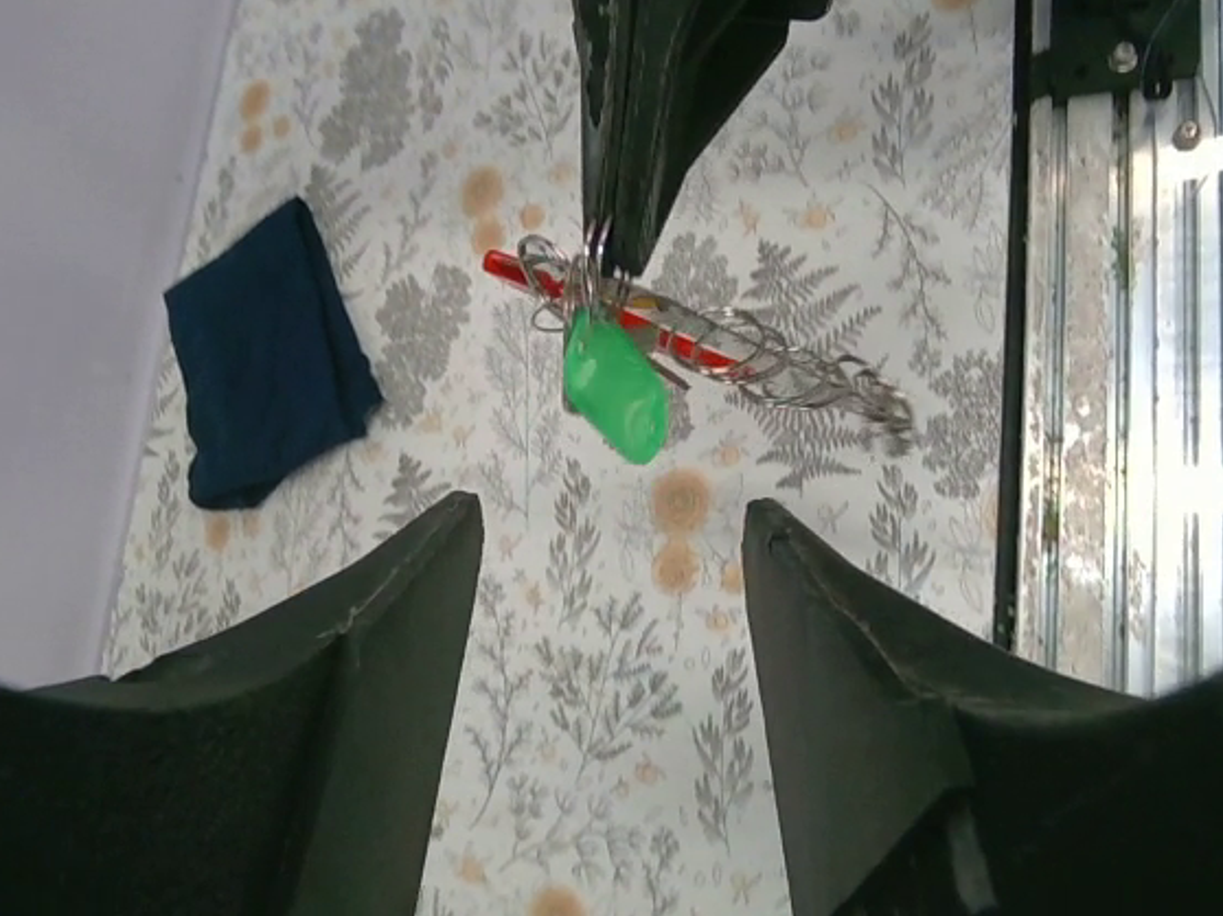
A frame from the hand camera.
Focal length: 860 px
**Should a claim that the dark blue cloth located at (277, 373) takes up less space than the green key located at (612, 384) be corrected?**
yes

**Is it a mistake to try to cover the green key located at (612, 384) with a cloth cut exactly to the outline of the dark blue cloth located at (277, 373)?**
no

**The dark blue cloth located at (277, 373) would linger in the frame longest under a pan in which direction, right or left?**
left

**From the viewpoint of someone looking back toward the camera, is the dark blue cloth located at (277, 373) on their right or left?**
right

